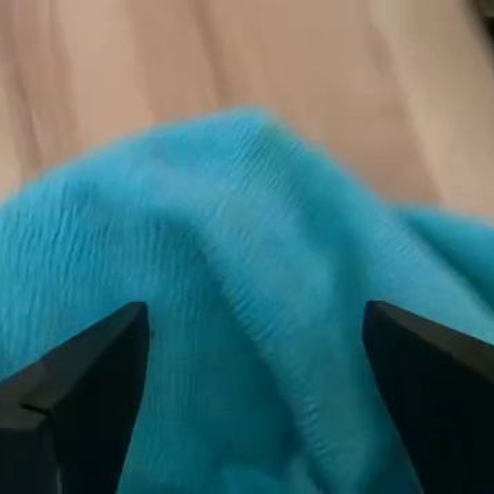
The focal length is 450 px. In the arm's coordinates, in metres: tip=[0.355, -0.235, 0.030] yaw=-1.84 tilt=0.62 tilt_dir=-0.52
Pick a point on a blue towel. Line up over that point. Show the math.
Blue towel: pixel (238, 261)
Spot straight below the gripper: (254, 329)
Offset right in the picture ≈ -0.005 m
Offset up in the picture ≈ 0.016 m
Picture right, in the arm's axes = (cos(yaw), sin(yaw)) = (cos(-1.84), sin(-1.84)) = (-0.266, -0.964)
Picture up, in the arm's axes = (-sin(yaw), cos(yaw)) = (0.964, -0.266)
Move = offset right * picture right + offset up * picture up = -0.005 * (-0.266, -0.964) + 0.016 * (0.964, -0.266) = (0.017, 0.001) m
New position = tip + move = (0.355, -0.235) + (0.017, 0.001) = (0.372, -0.234) m
Distance to move = sqrt(0.017^2 + 0.001^2) = 0.017 m
Lined up already (within 0.02 m)? 0.017 < 0.02, so yes
